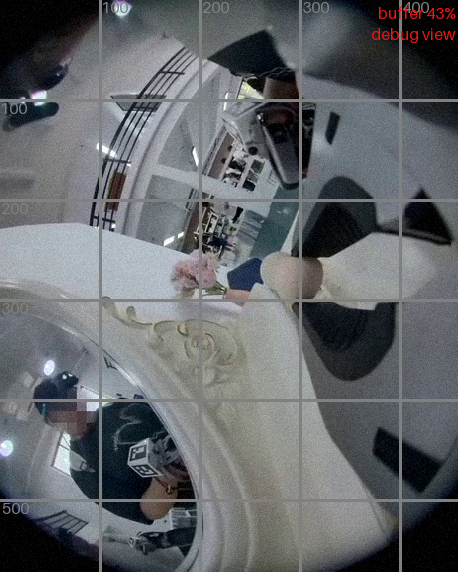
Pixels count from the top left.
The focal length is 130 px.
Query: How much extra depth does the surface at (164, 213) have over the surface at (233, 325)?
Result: It's 317.7 centimeters deeper.
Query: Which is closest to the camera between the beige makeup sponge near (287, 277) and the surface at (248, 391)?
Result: The beige makeup sponge near (287, 277) is closest.
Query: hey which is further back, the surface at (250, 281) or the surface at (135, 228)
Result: The surface at (135, 228) is more distant.
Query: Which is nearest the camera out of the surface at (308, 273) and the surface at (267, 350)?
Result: The surface at (308, 273).
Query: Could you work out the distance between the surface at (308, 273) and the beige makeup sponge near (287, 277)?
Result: Looks like 1.5 centimeters.
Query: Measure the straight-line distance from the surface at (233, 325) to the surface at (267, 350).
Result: I get 14.0 centimeters.
